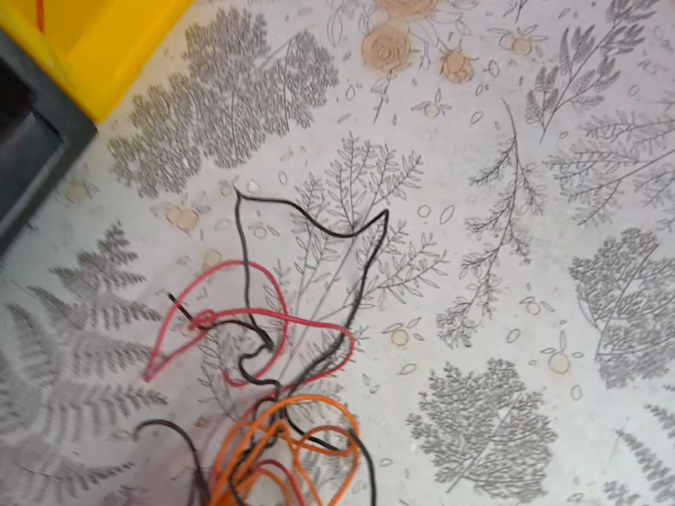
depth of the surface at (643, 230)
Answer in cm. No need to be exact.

about 27 cm

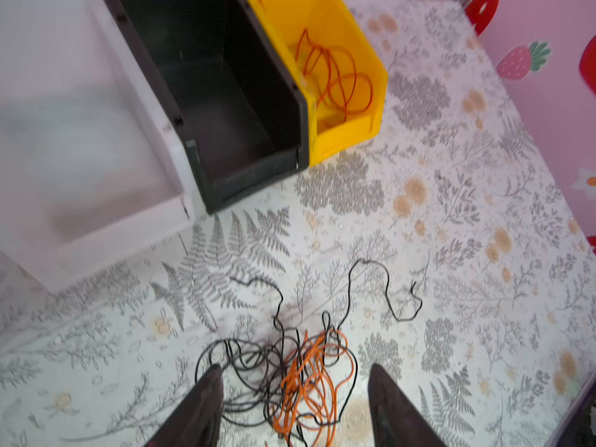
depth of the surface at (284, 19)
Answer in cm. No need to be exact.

about 32 cm

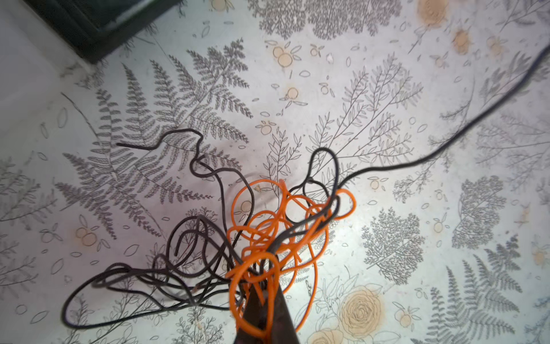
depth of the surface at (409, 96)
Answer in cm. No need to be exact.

about 16 cm

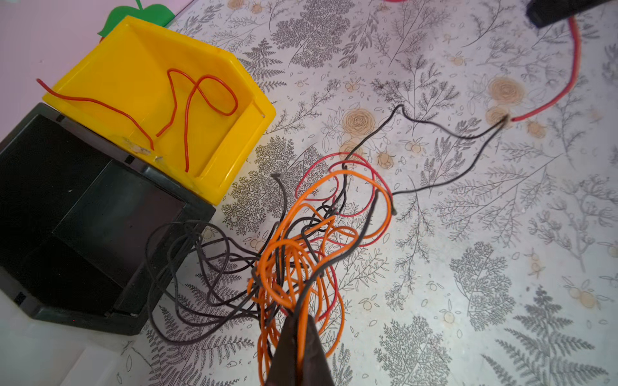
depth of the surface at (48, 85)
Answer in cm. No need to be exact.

about 30 cm

